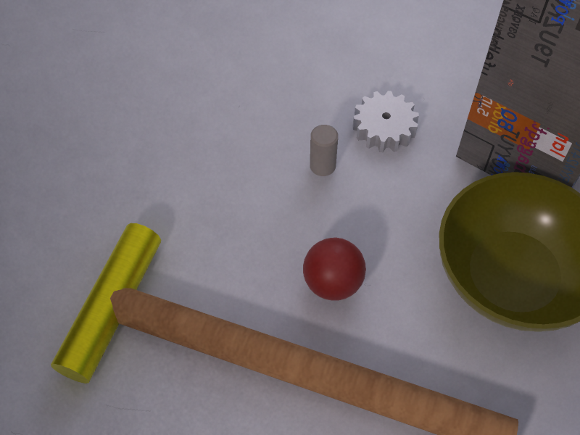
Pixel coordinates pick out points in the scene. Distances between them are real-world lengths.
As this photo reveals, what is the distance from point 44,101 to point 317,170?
234 millimetres

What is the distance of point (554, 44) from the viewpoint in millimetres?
458

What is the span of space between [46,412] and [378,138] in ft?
1.011

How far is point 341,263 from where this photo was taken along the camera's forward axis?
500mm

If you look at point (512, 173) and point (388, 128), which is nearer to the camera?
point (512, 173)

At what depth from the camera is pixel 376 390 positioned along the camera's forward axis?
0.473 metres

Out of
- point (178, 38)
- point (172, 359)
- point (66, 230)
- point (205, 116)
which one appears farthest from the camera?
point (178, 38)

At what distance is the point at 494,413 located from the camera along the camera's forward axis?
1.538 feet

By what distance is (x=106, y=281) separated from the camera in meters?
0.512

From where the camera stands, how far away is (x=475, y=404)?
47.5 cm

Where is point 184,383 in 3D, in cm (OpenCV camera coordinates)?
(-6.9, 10.9, 50.2)

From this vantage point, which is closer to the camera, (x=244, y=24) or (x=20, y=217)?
(x=20, y=217)

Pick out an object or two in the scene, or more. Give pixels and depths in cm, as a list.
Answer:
- cylinder (323,150): 55.6 cm
- gear (385,121): 59.5 cm

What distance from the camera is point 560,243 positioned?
54.4 centimetres

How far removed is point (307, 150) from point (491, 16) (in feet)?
0.716

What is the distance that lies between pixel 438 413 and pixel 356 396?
5.1cm

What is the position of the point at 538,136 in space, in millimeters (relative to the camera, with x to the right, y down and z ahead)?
(170, -55, 523)

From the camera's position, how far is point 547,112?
502mm
